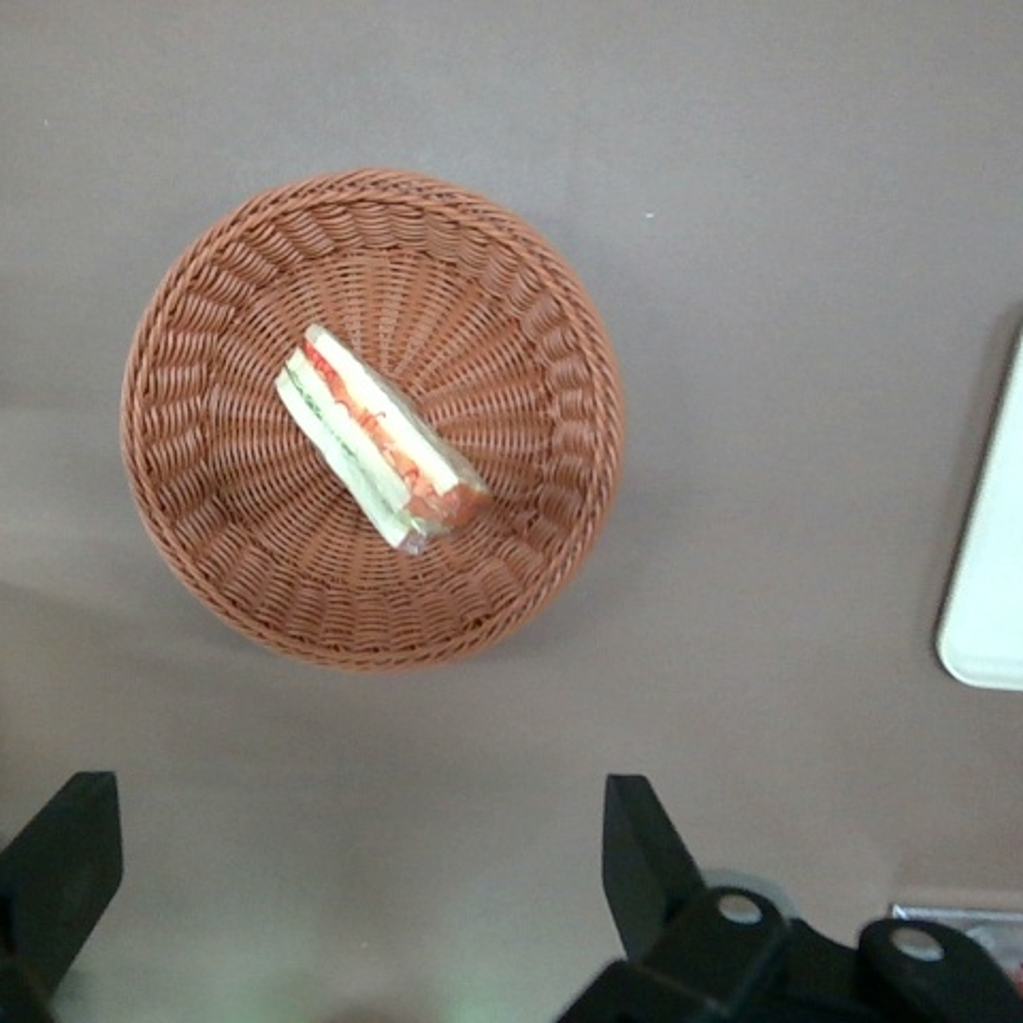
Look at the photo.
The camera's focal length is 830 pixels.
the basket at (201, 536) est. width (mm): 290
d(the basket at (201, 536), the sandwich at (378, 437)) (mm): 151
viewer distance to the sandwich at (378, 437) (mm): 441
